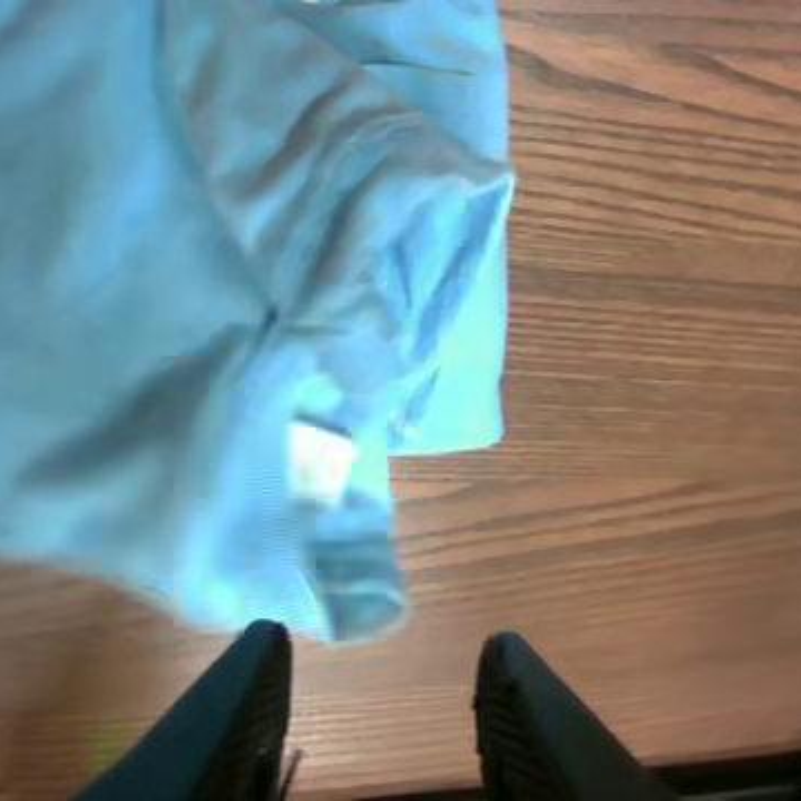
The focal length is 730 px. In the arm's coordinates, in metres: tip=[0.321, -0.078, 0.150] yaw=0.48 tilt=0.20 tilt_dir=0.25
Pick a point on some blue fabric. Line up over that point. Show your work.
Blue fabric: at (92, 232)
Going straight down, the gripper lands at: (297, 303)
Offset right in the picture ≈ -0.055 m
Offset up in the picture ≈ 0.021 m
Picture right, in the arm's axes = (cos(yaw), sin(yaw)) = (cos(0.48), sin(0.48)) = (0.887, 0.462)
Picture up, in the arm's axes = (-sin(yaw), cos(yaw)) = (-0.462, 0.887)
Move = offset right * picture right + offset up * picture up = -0.055 * (0.887, 0.462) + 0.021 * (-0.462, 0.887) = (-0.058, -0.007) m
Goal = tip + move = (0.321, -0.078) + (-0.058, -0.007) = (0.263, -0.085) m
Distance to move = sqrt((-0.058)^2 + (-0.007)^2) = 0.058 m
Lined up before the move (within 0.02 m)? 0.058 >= 0.02, so no
